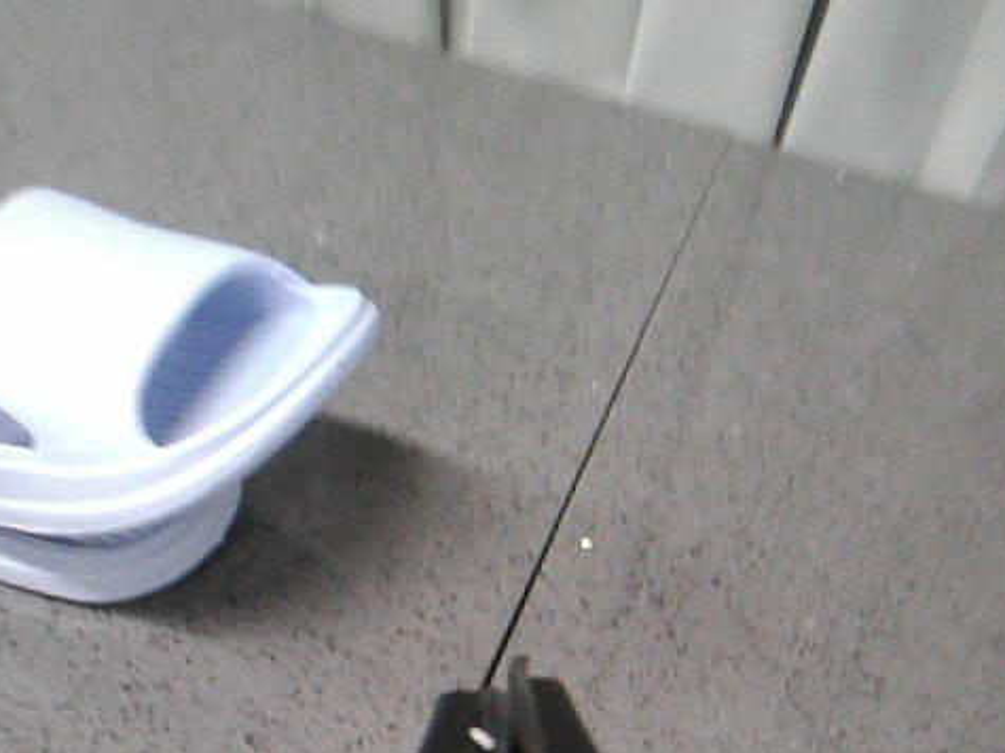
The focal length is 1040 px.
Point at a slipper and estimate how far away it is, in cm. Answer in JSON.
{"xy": [56, 386], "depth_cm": 28.2}
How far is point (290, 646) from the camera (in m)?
0.333
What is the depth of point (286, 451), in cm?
39.1
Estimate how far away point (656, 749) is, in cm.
32.0
